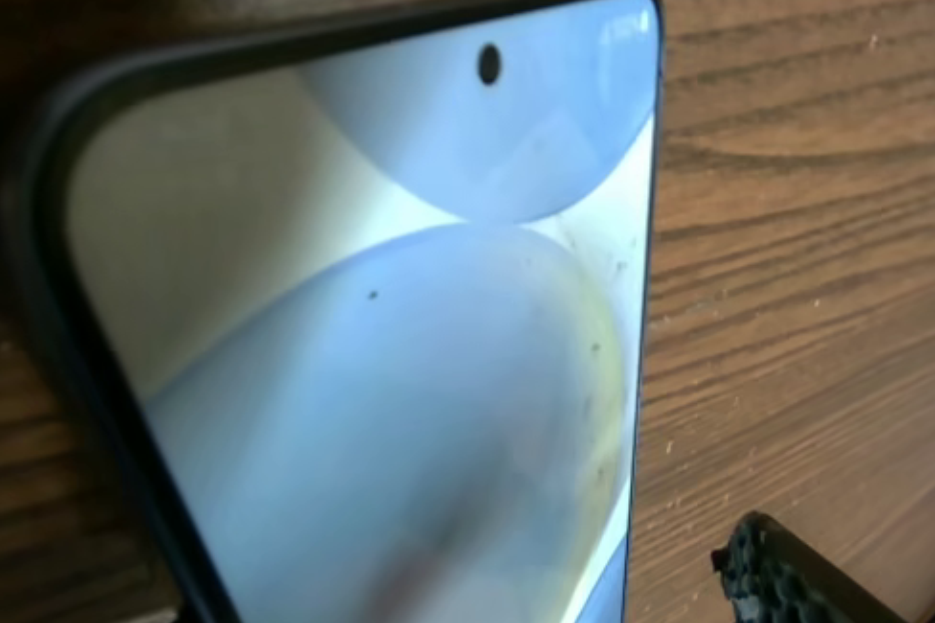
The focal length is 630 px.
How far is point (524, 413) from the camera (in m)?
0.093
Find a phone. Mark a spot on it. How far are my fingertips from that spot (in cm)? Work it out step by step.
Where the fingertips would meet: at (509, 550), depth ≈ 9.5 cm
Phone: at (328, 206), depth ≈ 6.2 cm
Ahead = object depth − fingertip depth = 6.2 − 9.5 = -3.3 cm
Right of the fingertips ≈ -1.8 cm
Down from the fingertips ≈ -4.6 cm
Straight-line distance = √(ahead² + right² + down²) = √((-3.3)² + (-1.8)² + (-4.6)²) = 5.9 cm
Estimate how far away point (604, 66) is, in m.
0.078
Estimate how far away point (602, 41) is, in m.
0.076
